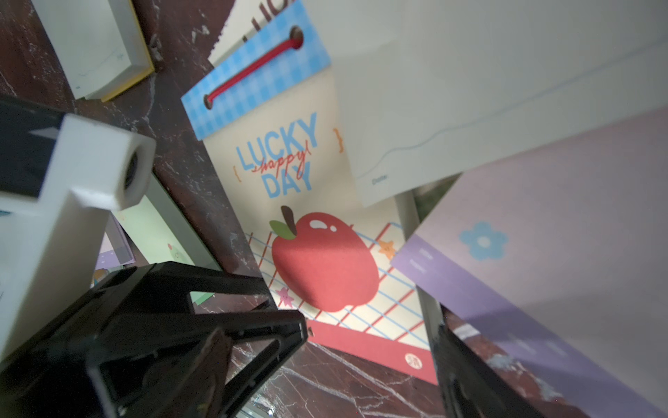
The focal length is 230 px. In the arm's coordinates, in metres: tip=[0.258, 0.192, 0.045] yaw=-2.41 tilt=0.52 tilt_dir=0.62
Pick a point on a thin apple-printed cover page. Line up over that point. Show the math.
Thin apple-printed cover page: pixel (325, 244)
Spot straight below the gripper: (351, 303)
Error right in the image: about -0.014 m
Error up in the image: about 0.028 m
Image right, in the arm's axes = (cos(yaw), sin(yaw)) = (cos(-2.41), sin(-2.41)) = (-0.744, -0.668)
Image up, in the arm's axes = (-sin(yaw), cos(yaw)) = (0.668, -0.744)
Move = error right * image right + error up * image up = -0.014 * (-0.744, -0.668) + 0.028 * (0.668, -0.744) = (0.029, -0.011) m
Goal = tip + move = (0.258, 0.192) + (0.029, -0.011) = (0.287, 0.181) m
Length of the move = sqrt(0.029^2 + (-0.011)^2) = 0.031 m
Lined up to begin with (within 0.02 m)? 0.031 >= 0.02, so no
